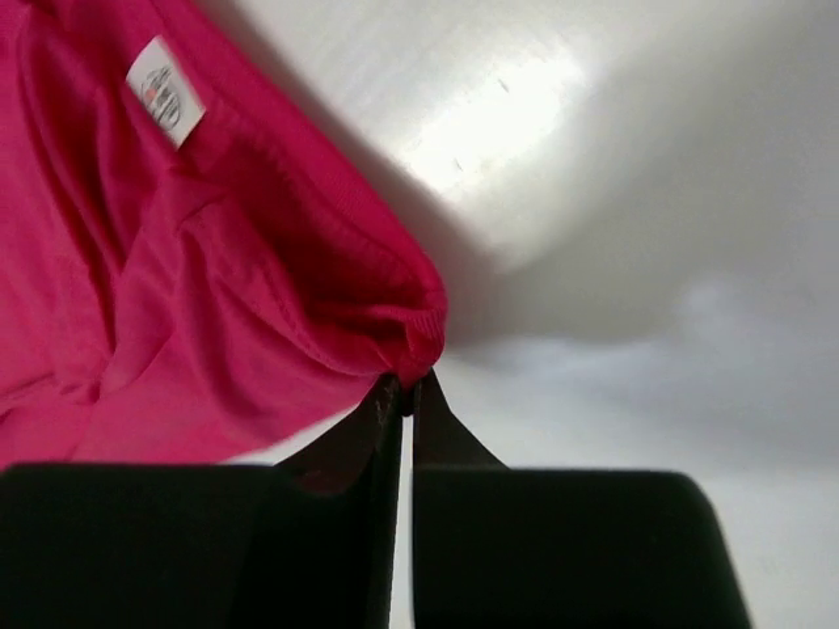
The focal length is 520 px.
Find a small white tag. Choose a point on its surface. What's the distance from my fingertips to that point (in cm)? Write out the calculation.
Where the fingertips would meet: pixel (410, 376), depth ≈ 14.9 cm
Small white tag: pixel (164, 89), depth ≈ 15.1 cm
Forward = object depth - fingertip depth = 15.1 - 14.9 = 0.2 cm
Right of the fingertips ≈ -7.3 cm
Down from the fingertips ≈ -8.5 cm
Distance = √(forward² + right² + down²) = √(0.2² + (-7.3)² + (-8.5)²) = 11.2 cm
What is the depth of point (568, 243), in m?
0.127
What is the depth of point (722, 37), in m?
0.095
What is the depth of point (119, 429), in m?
0.246
